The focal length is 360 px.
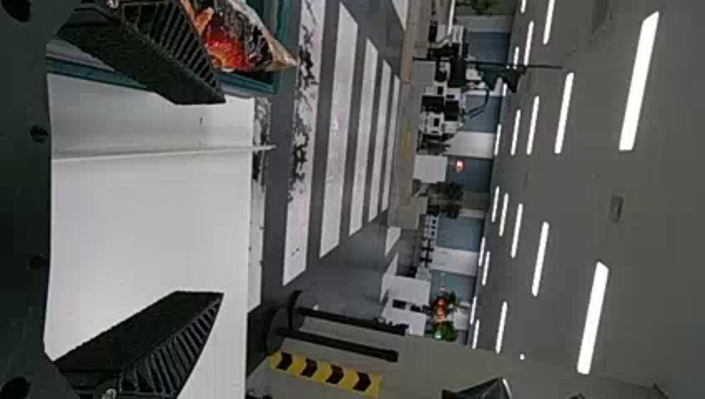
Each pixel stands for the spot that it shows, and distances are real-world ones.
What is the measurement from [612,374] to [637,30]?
335.9 centimetres

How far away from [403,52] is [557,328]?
479.4 cm

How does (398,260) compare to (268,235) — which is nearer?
(268,235)

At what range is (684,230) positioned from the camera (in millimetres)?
2515

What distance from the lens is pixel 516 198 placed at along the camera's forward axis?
8.860 meters

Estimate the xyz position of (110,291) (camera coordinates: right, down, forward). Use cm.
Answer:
(-27.0, 10.5, 39.9)

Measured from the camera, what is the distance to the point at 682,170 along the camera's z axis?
8.622 ft

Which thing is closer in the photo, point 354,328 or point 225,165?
point 225,165

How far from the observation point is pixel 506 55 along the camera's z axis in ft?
43.017

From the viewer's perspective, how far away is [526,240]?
7283 millimetres

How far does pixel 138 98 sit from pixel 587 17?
6556 mm

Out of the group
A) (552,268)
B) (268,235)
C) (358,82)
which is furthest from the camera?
(552,268)

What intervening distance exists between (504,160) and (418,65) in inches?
246.37

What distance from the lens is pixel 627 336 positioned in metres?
3.043

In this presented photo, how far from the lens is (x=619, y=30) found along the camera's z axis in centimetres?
407.4

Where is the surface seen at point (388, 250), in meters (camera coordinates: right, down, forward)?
(0.711, 1.050, 7.238)

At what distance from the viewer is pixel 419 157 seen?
869.8 centimetres

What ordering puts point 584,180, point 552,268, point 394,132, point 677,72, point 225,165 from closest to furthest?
1. point 225,165
2. point 677,72
3. point 584,180
4. point 552,268
5. point 394,132

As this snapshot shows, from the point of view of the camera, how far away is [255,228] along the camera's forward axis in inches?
85.11

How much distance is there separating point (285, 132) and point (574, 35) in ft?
18.611

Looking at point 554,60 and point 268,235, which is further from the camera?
point 554,60

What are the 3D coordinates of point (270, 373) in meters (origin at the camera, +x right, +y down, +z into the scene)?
(-0.589, 1.255, 2.562)

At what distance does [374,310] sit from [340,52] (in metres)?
4.890
